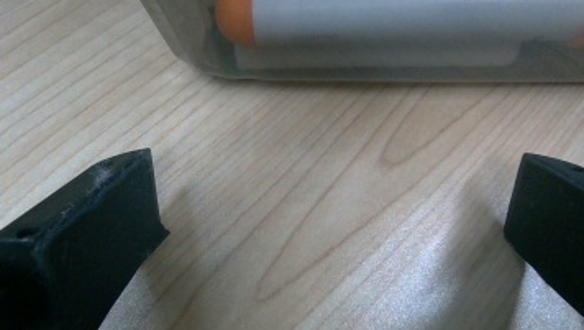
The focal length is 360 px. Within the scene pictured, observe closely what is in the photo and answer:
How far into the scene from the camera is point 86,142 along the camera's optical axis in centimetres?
10.7

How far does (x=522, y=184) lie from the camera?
79 millimetres

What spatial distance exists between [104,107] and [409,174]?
96 mm

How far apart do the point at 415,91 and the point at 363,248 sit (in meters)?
0.055

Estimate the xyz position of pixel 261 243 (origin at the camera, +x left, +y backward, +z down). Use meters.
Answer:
(0.008, -0.096, 0.021)

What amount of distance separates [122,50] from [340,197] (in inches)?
3.49

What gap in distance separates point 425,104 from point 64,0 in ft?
0.441

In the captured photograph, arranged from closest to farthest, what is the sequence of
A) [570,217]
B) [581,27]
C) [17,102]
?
[570,217]
[581,27]
[17,102]

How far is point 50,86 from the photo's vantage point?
0.378 feet

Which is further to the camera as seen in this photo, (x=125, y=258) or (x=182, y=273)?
(x=182, y=273)

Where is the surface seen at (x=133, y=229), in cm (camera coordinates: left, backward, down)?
(3.3, -7.4, 1.3)

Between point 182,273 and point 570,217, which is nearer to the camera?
point 570,217

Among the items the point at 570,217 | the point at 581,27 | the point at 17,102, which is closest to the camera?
the point at 570,217

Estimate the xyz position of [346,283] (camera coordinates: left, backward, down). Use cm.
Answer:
(-1.4, -9.2, 3.0)

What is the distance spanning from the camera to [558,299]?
8.9 cm

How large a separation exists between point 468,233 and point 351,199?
33mm

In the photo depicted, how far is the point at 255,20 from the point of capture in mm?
90

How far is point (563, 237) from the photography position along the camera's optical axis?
0.069 metres

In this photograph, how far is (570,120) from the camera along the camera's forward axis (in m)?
0.110

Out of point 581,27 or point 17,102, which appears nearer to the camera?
point 581,27

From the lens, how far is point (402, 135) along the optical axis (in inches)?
4.27

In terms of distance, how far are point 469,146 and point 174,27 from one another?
8.9 cm

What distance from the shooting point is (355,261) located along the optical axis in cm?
9.4
